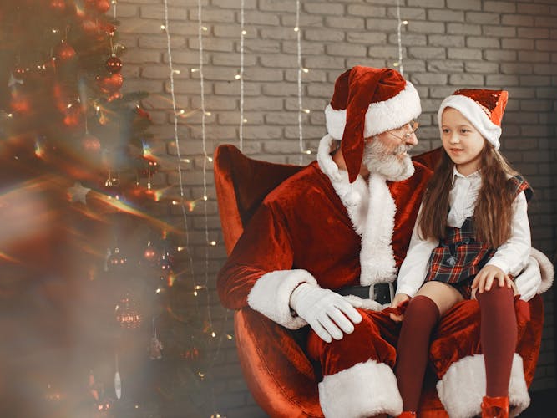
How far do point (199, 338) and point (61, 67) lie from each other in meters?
1.19

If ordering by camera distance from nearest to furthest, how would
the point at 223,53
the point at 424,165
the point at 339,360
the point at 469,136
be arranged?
the point at 339,360
the point at 469,136
the point at 424,165
the point at 223,53

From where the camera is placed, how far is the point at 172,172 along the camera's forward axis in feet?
10.7

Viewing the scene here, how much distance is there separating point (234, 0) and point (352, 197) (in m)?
1.40

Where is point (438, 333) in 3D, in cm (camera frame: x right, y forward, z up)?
(48, 210, -38)

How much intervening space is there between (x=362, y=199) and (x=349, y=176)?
0.57 feet

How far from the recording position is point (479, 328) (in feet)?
6.69

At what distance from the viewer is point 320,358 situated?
6.76 ft

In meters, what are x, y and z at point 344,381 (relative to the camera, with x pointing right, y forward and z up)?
(0.19, 1.94, -0.49)

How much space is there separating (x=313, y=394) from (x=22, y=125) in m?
1.41

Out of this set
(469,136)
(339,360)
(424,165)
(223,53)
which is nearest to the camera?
(339,360)

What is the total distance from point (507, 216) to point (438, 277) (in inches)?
11.7

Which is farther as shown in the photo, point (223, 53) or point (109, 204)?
point (223, 53)

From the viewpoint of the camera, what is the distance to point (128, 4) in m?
3.16

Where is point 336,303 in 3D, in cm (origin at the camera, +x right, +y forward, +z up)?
(17, 202, -28)

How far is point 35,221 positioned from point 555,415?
8.06ft

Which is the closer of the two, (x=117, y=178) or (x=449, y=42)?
(x=117, y=178)

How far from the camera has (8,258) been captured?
2.60m

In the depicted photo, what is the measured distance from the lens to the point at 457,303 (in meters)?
2.15

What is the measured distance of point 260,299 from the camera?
7.01 feet

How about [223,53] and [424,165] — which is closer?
[424,165]

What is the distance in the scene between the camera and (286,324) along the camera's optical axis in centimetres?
210

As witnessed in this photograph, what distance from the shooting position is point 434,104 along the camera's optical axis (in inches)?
144
